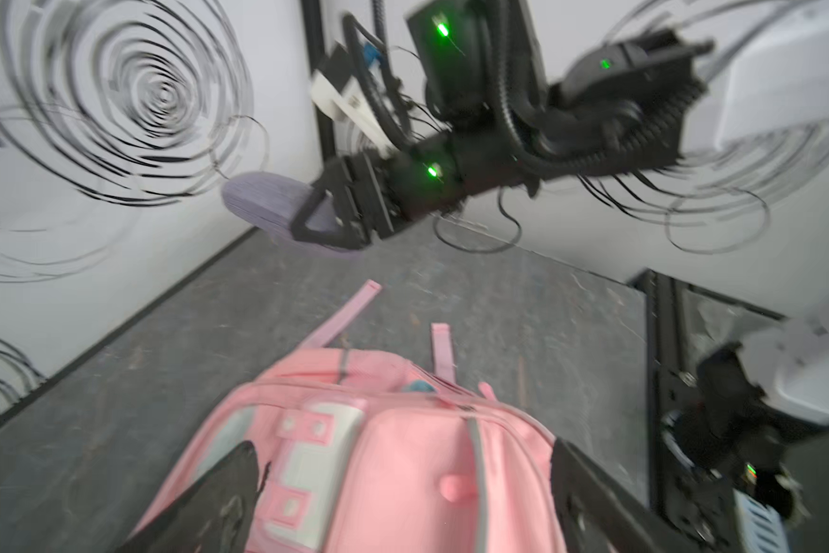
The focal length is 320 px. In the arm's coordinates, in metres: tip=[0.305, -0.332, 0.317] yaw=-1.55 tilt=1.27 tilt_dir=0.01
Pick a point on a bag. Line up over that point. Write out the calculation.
Bag: at (398, 476)
Spot straight below the gripper: below the picture
Offset right in the picture ≈ 0.002 m
Offset up in the picture ≈ 0.046 m
Picture right, in the arm's axes = (cos(yaw), sin(yaw)) = (cos(-1.55), sin(-1.55)) = (0.021, -1.000)
Picture up, in the arm's axes = (-sin(yaw), cos(yaw)) = (1.000, 0.021)
Move = offset right × picture right + offset up × picture up = 0.002 × (0.021, -1.000) + 0.046 × (1.000, 0.021) = (0.046, -0.001) m
New position = tip + move = (0.305, -0.332) + (0.046, -0.001) = (0.351, -0.333) m
Distance to move = √(0.046² + (-0.001)²) = 0.046 m
Lined up already (within 0.02 m)? 0.046 ≥ 0.02, so no
